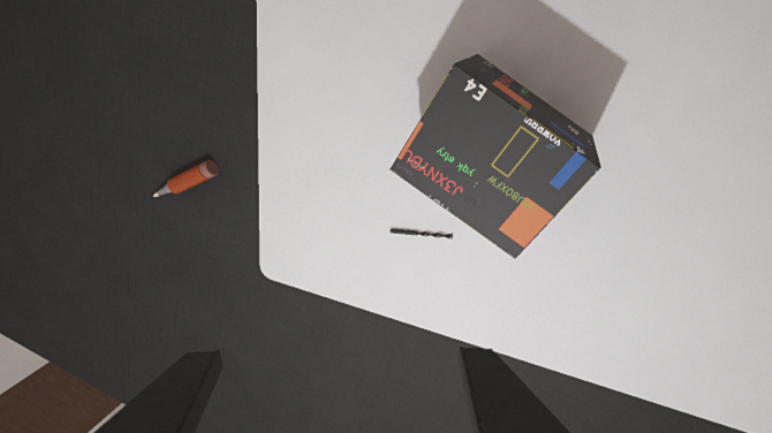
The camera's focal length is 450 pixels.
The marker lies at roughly 18.1 inches from the camera.
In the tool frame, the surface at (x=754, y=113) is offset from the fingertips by 10.2 inches to the right, 0.1 inches up and 9.0 inches forward.
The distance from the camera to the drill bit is 16.4 inches.
